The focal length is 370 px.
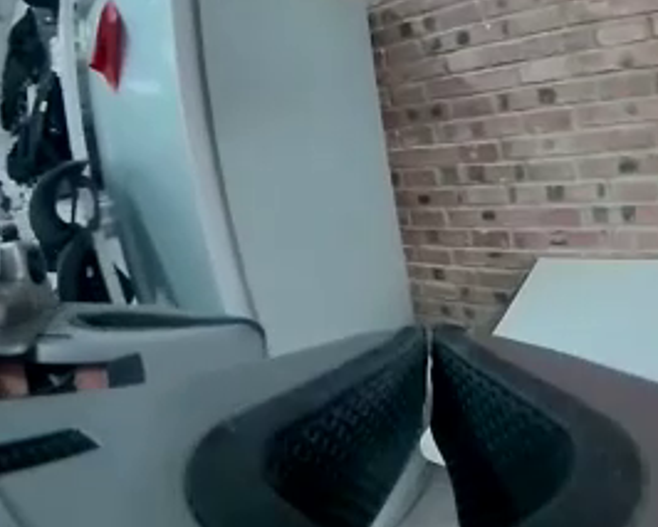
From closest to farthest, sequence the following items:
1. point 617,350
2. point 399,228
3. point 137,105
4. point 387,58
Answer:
1. point 617,350
2. point 137,105
3. point 387,58
4. point 399,228

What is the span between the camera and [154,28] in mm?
524

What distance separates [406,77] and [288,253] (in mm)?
550

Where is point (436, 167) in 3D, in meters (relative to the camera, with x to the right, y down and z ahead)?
(0.280, -0.247, 0.937)

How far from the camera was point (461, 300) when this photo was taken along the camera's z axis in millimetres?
1071

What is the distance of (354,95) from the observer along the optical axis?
83.1 centimetres

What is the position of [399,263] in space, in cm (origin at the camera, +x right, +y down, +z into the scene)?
(19.3, 0.4, 105.2)

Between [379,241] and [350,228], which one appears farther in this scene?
[379,241]

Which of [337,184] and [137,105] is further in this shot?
[337,184]

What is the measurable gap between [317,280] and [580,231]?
60.7cm

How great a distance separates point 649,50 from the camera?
47.2cm

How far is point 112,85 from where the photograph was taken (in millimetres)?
681

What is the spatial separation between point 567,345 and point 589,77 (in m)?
0.547

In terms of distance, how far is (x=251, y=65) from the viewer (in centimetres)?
61.8

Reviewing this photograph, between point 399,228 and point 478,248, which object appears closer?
point 478,248

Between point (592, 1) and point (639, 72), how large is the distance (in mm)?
188

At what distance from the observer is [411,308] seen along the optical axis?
1.126m

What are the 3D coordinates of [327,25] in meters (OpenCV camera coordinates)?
(-0.026, -0.519, 0.729)

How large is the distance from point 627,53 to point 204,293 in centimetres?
94.6

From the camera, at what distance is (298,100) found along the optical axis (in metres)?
0.709

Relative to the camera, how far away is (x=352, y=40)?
2.610 ft

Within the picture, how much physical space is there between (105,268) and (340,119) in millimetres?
720

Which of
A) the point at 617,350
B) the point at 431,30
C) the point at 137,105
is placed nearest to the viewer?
the point at 617,350
